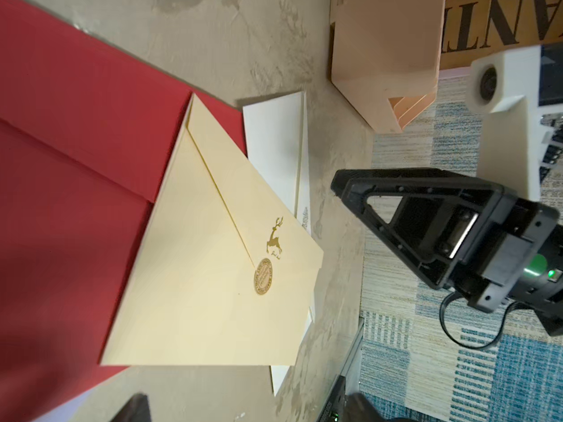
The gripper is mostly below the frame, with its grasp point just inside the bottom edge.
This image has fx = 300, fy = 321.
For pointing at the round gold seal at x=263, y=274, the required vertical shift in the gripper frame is down.
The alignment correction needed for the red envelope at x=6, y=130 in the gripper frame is 65 mm left and 76 mm up.
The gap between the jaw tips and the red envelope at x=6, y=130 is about 102 mm.
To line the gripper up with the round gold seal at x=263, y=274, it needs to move 9 mm right.
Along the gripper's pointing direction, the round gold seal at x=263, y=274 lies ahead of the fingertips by 117 mm.
